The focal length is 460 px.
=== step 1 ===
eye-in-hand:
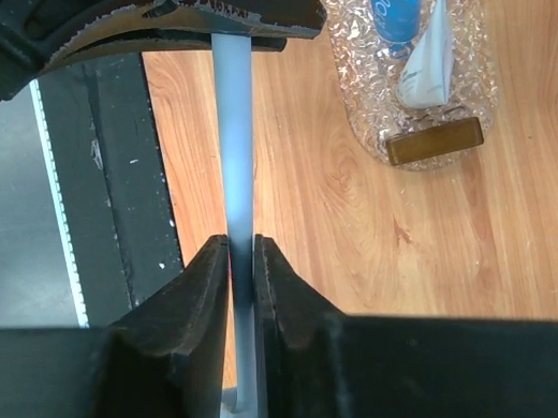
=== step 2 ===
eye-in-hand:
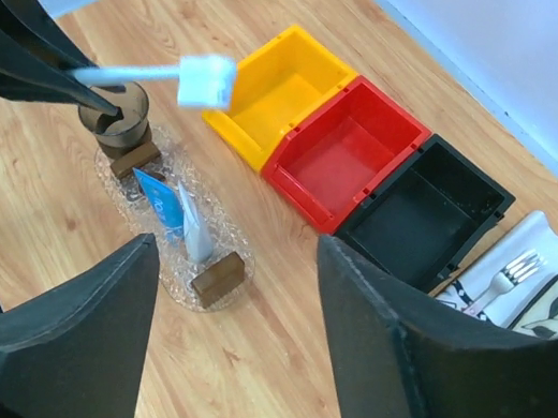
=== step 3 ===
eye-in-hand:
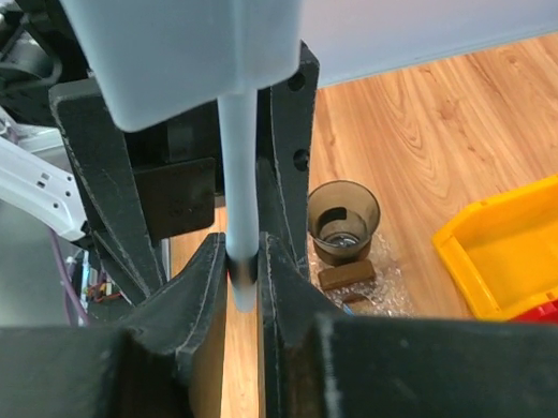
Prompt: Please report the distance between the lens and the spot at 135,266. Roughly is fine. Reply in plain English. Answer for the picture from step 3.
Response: 17 centimetres or so.

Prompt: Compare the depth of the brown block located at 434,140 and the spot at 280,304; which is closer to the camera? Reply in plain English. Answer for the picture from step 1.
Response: That would be the spot at 280,304.

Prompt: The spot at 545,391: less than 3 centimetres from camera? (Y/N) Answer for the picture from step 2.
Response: N

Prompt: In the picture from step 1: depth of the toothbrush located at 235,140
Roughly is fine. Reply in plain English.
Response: It's roughly 14 centimetres from the lens.

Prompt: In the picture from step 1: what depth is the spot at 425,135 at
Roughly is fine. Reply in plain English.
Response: Maybe 31 centimetres.

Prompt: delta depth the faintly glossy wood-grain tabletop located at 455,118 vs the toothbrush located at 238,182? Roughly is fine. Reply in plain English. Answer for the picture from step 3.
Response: Roughly 57 centimetres farther from the camera.

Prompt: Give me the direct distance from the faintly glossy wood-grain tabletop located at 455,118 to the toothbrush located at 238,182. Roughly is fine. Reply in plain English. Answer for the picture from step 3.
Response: The distance is about 64 centimetres.

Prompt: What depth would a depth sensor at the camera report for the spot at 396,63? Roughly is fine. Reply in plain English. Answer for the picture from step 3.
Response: Roughly 80 centimetres from the viewpoint.

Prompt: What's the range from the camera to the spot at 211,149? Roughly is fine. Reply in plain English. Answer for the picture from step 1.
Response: It's about 43 centimetres away.

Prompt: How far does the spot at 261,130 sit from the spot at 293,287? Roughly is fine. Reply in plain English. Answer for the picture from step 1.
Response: About 33 centimetres apart.

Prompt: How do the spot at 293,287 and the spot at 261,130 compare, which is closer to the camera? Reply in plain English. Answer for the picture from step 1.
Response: The spot at 293,287 is nearer the lens.

